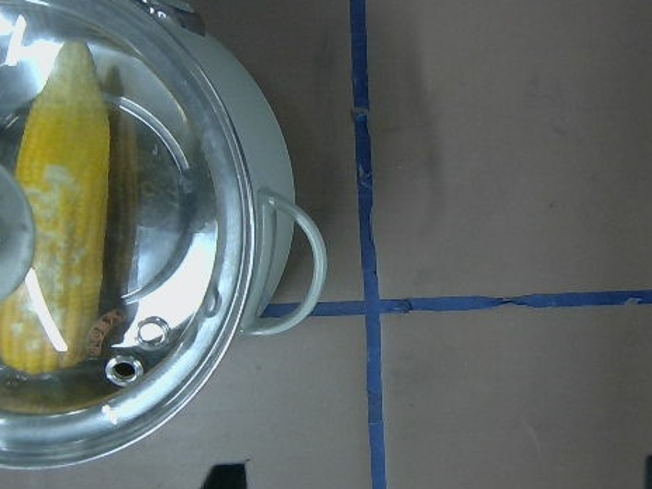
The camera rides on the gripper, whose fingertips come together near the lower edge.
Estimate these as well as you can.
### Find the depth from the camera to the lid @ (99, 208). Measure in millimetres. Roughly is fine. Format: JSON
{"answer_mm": 354}

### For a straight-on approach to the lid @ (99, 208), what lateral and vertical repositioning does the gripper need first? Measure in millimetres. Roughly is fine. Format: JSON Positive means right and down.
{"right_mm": -174, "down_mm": -56}

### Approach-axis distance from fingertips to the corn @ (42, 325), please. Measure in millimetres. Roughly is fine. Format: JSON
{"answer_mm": 177}

